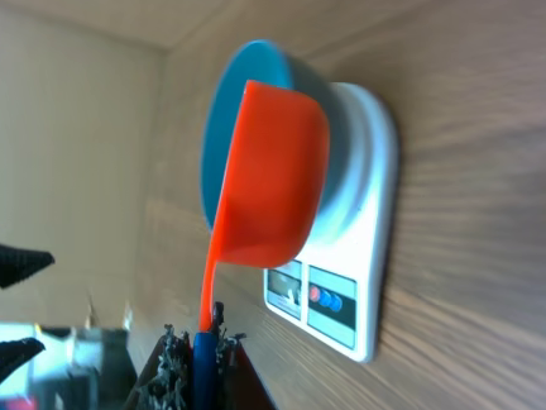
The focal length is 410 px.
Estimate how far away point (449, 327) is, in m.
0.256
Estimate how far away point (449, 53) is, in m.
0.280
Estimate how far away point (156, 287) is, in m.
0.908
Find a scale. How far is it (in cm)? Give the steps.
Location: (321, 289)
Opposite edges: (315, 336), (348, 84)
Size in pixels = √((348 - 315)² + (336 - 84)²) = 254 px
True size ≈ 21.3 cm
Depth = focal length · true size / size in pixels = 410 · 21.3 / 254 = 34.4 cm
